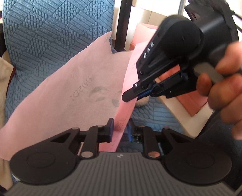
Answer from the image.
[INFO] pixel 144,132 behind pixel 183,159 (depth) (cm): 4.1
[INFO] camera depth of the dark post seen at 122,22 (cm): 33.7
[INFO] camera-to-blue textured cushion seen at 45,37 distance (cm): 25.2
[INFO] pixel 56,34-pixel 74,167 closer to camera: pixel 74,167
